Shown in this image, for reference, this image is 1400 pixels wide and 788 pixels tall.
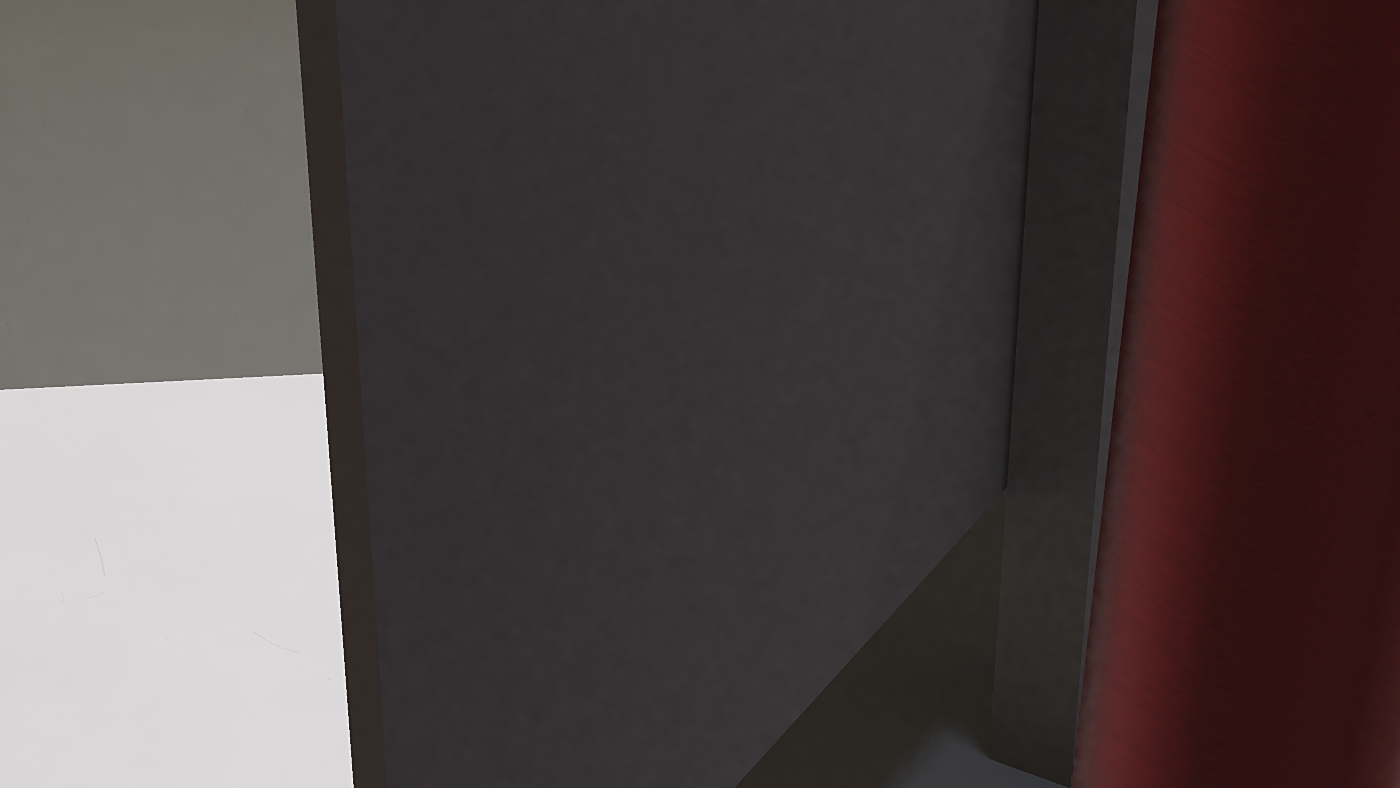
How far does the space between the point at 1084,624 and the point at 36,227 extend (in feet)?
6.45

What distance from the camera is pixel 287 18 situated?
3.02 m

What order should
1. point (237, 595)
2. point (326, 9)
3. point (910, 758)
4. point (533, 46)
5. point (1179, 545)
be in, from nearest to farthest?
point (1179, 545) < point (326, 9) < point (533, 46) < point (910, 758) < point (237, 595)

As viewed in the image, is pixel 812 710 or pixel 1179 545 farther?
pixel 812 710

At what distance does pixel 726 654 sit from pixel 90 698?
0.28 m

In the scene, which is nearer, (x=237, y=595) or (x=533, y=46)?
(x=533, y=46)

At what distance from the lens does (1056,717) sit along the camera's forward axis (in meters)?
0.86

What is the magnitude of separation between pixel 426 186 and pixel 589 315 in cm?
7.2

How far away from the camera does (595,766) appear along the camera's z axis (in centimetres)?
66.1

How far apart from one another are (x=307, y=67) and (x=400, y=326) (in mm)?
55

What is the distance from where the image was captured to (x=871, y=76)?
2.248 ft

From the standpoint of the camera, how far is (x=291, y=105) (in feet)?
9.40

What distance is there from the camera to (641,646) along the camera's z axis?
66.4cm

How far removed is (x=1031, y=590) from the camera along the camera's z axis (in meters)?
0.84

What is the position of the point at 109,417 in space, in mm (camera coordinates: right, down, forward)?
(-196, 8, 1044)

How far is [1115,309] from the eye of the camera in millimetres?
788

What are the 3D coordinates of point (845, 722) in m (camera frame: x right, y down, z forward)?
(0.041, 0.093, 0.893)

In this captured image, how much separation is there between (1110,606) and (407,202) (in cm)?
19.1

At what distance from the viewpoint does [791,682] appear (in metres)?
0.74

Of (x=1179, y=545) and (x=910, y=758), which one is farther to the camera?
(x=910, y=758)

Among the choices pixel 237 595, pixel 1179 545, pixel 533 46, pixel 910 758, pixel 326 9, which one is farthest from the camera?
pixel 237 595

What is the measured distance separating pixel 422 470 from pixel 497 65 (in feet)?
0.24

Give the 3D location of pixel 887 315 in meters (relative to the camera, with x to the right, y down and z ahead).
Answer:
(0.044, -0.018, 0.730)
